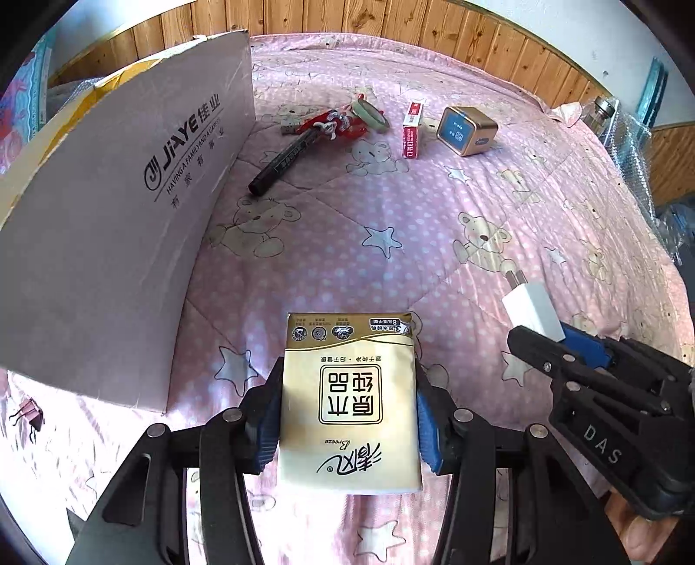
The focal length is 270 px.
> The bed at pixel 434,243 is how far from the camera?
18.7 centimetres.
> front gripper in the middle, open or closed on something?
closed on a pack
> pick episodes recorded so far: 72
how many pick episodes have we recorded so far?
72 episodes
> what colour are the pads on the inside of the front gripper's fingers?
blue
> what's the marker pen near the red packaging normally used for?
It's used for writing or marking things.
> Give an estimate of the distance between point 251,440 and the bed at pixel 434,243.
17.2 centimetres.
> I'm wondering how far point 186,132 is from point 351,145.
16.3 centimetres.
